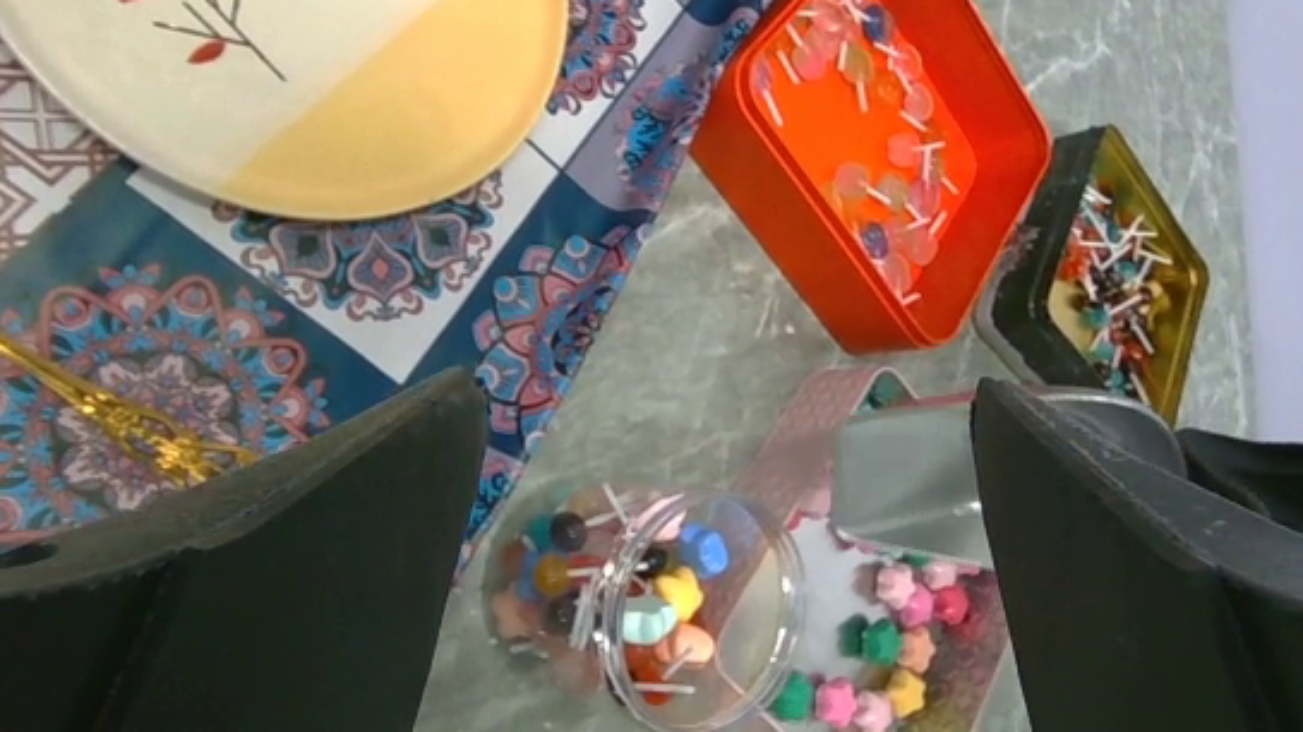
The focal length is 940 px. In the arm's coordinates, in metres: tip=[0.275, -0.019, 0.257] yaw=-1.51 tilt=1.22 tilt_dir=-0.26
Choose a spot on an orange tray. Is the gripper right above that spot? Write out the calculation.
Orange tray: at (771, 147)
Where the gripper would land: (306, 444)
Error right in the image ≈ 0.171 m
Error up in the image ≈ 0.140 m
Image right, in the arm's axes = (cos(yaw), sin(yaw)) = (cos(-1.51), sin(-1.51)) = (0.061, -0.998)
Image up, in the arm's axes = (-sin(yaw), cos(yaw)) = (0.998, 0.061)
Move = error right * image right + error up * image up = 0.171 * (0.061, -0.998) + 0.140 * (0.998, 0.061) = (0.150, -0.162) m
New position = tip + move = (0.275, -0.019) + (0.150, -0.162) = (0.425, -0.181) m
Distance to move = sqrt(0.150^2 + (-0.162)^2) = 0.221 m
Lined up (within 0.02 m)? 0.221 >= 0.02, so no
